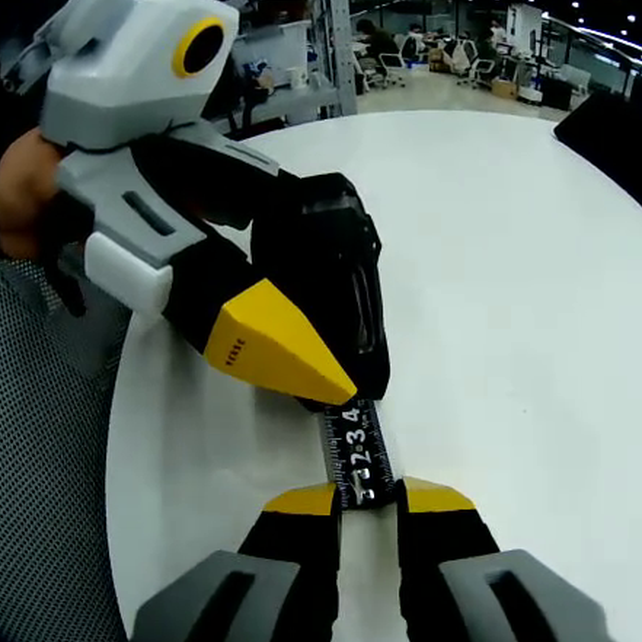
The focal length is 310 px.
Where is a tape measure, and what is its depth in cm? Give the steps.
Position in the image: (355, 449)
Edges: (327, 463), (385, 448)
Apparent size = √((385 - 327)² + (463 - 448)²) = 60 px
Actual size ≈ 2.4 cm
Distance = focal length · actual size / apparent size = 310 · 2.4 / 60 = 12.4 cm
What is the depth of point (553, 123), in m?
0.405
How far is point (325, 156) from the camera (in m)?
0.300
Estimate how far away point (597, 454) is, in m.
0.114
